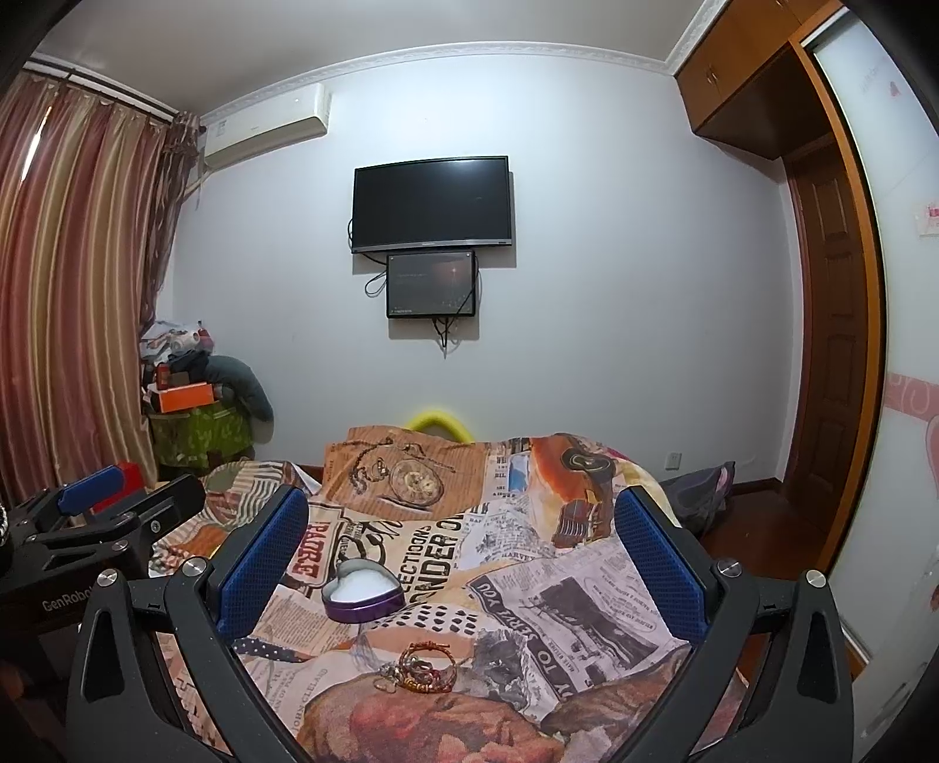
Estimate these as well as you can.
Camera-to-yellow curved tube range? 167.7 centimetres
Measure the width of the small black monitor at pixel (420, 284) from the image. 39.4 centimetres
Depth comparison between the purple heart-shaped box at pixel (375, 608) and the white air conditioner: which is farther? The white air conditioner
